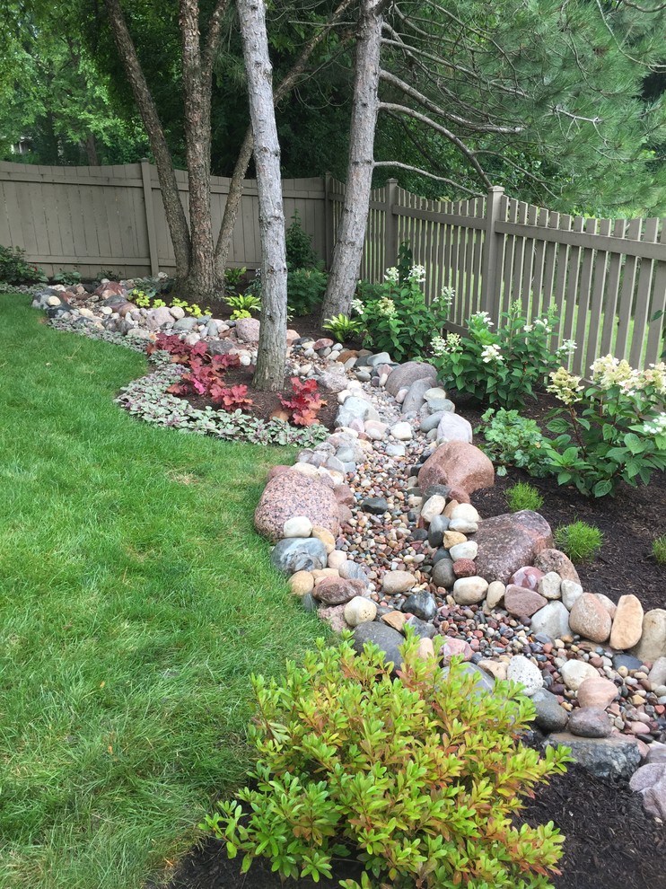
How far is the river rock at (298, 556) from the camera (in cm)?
329.9
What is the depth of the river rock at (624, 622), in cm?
283.6
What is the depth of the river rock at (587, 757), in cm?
228.5
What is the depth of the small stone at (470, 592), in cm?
314.8
